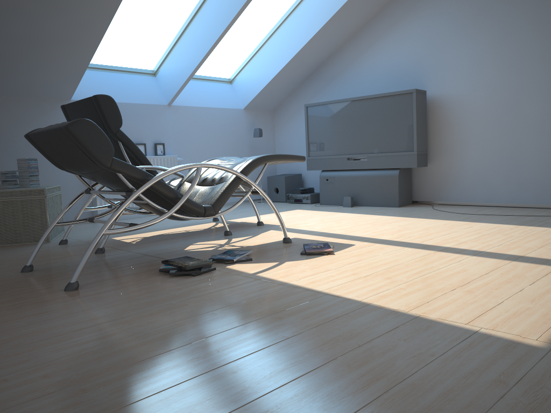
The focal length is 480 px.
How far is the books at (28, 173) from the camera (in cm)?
477.0
